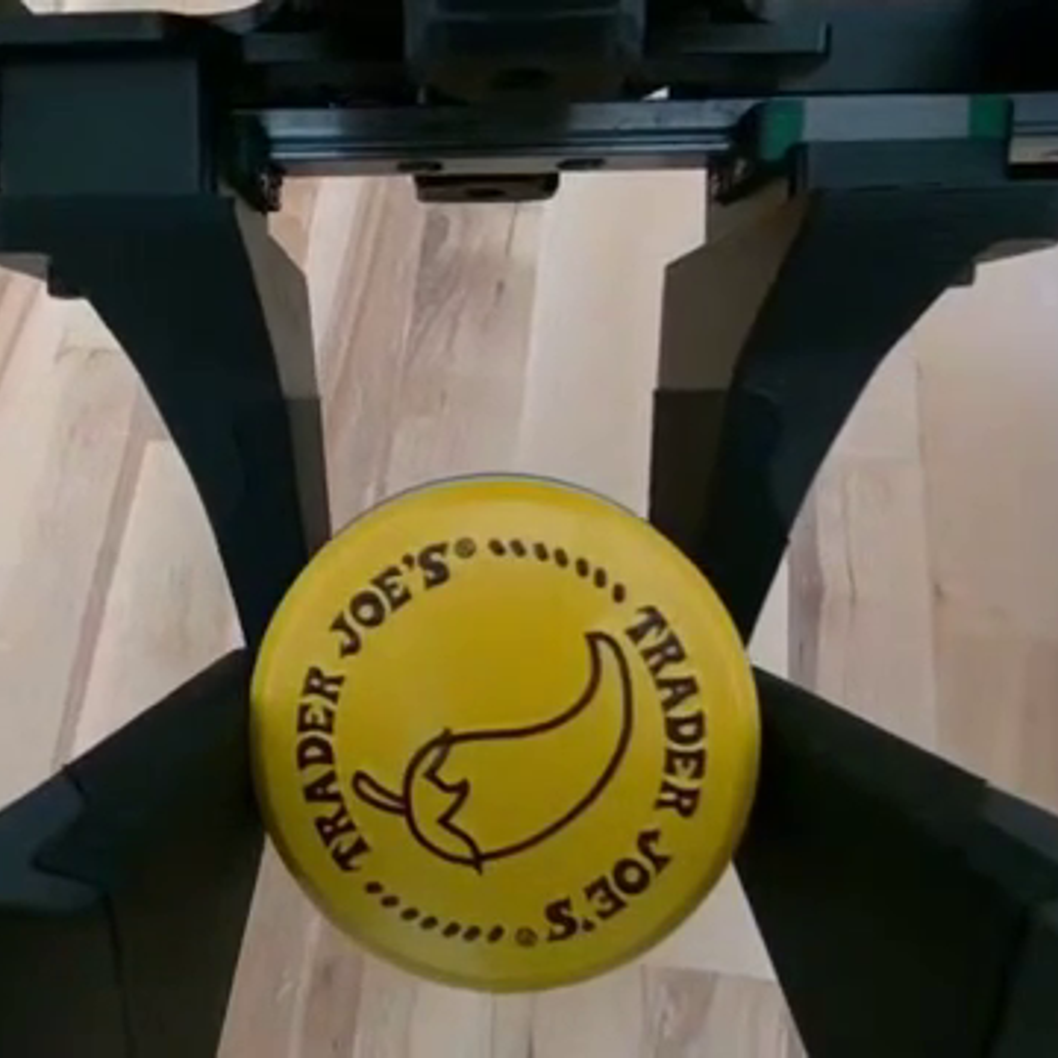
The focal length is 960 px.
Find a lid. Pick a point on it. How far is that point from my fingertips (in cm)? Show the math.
Where the fingertips would meet: at (500, 699), depth ≈ 10.9 cm
Lid: at (509, 736), depth ≈ 8.7 cm
Forward = object depth - fingertip depth = 8.7 - 10.9 = -2.2 cm
Right of the fingertips ≈ -0.1 cm
Down from the fingertips ≈ 0.0 cm
Straight-line distance = √(forward² + right² + down²) = √((-2.2)² + (-0.1)² + 0.0²) = 2.2 cm
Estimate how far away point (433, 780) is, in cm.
8.8
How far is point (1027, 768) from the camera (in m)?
0.281
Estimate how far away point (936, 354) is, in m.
0.330
